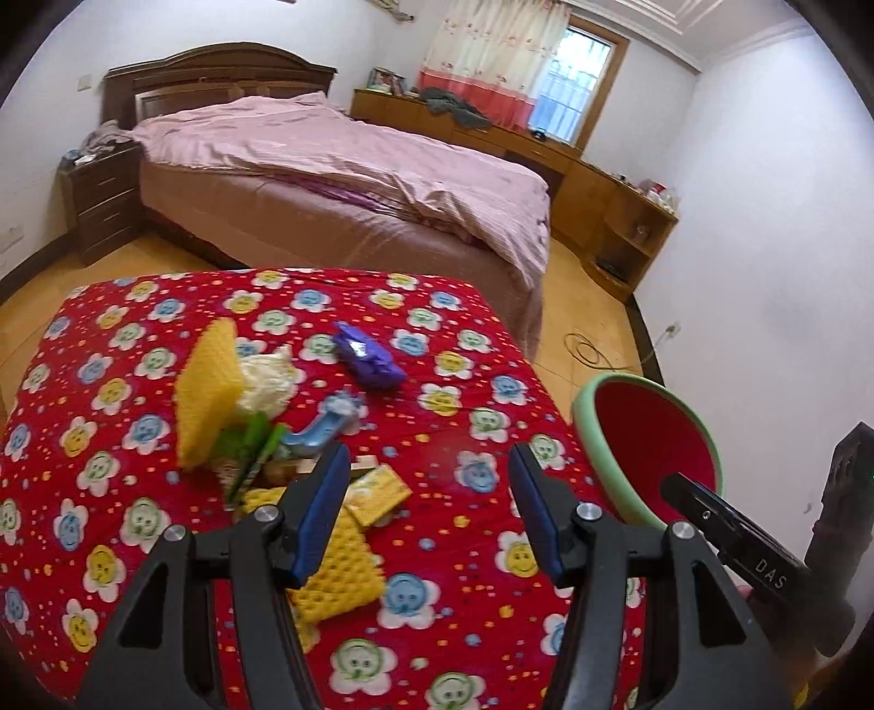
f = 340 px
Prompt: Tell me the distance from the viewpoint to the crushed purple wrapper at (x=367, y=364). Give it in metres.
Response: Close to 0.270 metres.

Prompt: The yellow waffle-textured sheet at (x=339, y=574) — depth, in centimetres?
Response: 14.8 centimetres.

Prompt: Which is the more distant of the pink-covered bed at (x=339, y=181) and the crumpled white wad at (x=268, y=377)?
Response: The pink-covered bed is further away.

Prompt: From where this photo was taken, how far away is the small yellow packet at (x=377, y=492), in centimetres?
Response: It's 19.7 centimetres away.

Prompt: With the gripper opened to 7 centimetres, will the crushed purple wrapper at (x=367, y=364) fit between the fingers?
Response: yep

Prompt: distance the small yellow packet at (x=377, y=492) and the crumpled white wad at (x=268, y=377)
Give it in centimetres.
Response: I'd say 10.3 centimetres.

